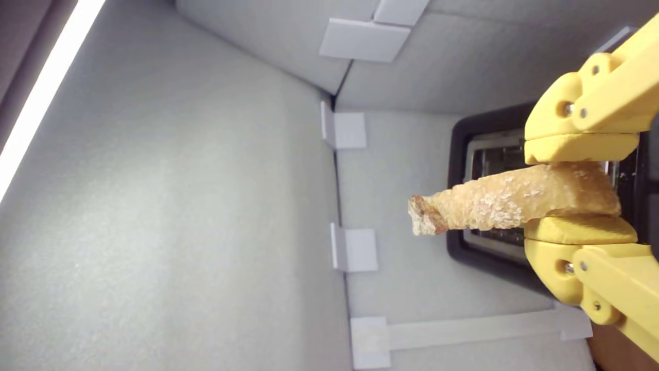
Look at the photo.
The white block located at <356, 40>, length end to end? Around 128 mm, longest side.
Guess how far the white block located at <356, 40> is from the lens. The white block located at <356, 40> sits about 605 mm away.
